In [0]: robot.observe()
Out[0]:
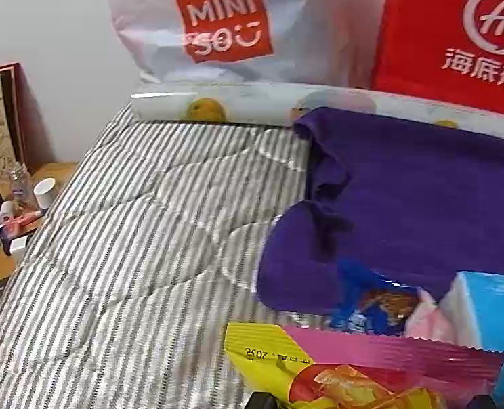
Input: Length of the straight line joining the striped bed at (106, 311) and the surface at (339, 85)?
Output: ~336 millimetres
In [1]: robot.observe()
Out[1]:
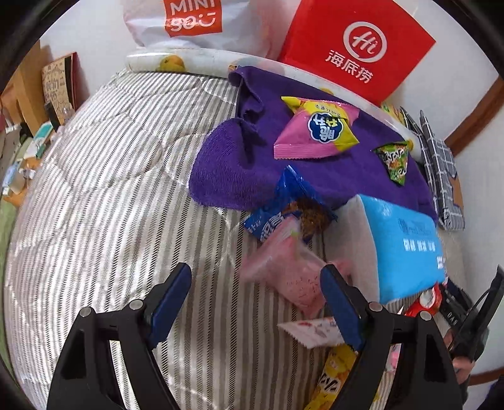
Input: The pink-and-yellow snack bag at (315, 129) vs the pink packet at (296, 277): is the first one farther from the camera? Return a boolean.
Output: True
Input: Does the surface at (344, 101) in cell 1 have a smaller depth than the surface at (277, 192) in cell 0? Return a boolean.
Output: True
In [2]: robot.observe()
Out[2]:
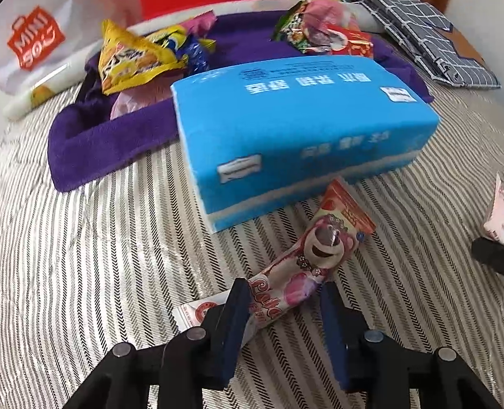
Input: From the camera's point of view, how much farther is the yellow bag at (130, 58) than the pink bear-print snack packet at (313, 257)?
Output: ~35 millimetres
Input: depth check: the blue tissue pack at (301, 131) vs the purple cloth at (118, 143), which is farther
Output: The purple cloth
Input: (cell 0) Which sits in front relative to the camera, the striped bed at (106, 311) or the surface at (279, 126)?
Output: The striped bed at (106, 311)
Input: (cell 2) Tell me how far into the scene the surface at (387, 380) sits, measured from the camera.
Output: ~48 millimetres
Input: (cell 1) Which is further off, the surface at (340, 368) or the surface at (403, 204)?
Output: The surface at (403, 204)
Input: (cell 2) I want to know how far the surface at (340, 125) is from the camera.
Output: ~111 millimetres
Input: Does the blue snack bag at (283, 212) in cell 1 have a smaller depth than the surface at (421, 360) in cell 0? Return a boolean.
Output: False
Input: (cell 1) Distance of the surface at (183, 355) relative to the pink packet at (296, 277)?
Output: ~98 millimetres
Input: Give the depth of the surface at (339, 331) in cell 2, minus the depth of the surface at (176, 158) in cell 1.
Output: -94 millimetres
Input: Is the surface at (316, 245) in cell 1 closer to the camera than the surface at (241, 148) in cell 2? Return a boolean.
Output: False
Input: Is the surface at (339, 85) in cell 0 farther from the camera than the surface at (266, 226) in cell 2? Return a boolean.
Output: True
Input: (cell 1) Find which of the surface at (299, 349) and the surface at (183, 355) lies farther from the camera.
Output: The surface at (299, 349)
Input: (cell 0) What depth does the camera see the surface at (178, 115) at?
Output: ~440 millimetres
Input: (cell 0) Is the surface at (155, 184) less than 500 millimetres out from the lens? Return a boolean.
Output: True
